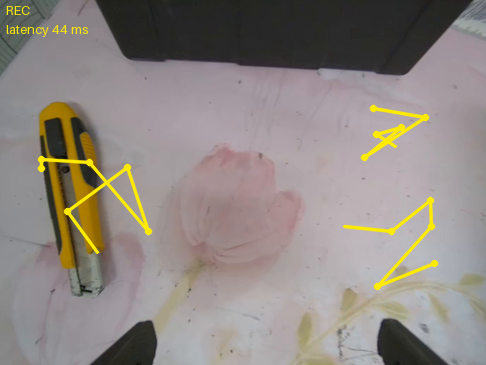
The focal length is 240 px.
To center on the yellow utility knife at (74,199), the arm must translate left.
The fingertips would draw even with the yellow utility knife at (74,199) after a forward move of 10.5 centimetres.
